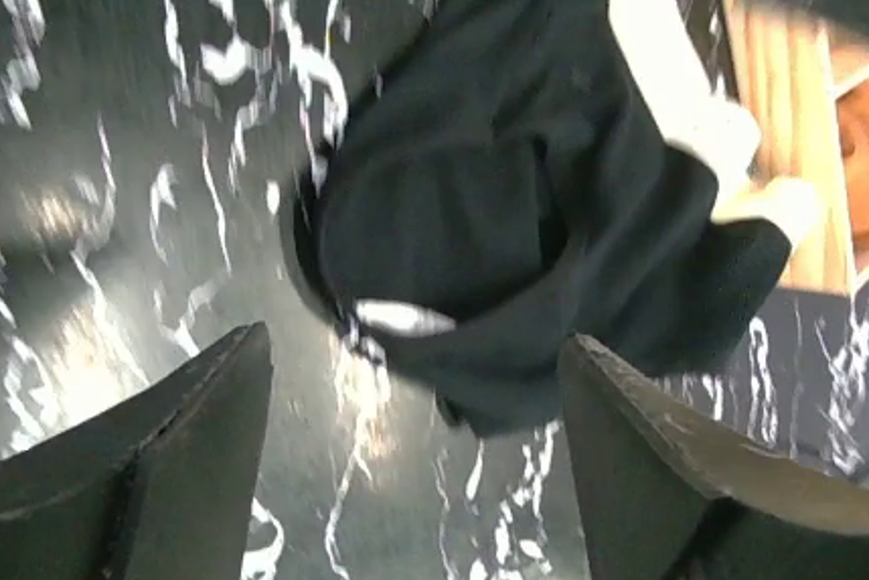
How far are the gripper fingertips from the black fabric at [509, 193]? Measure in m.
Around 0.187 m.
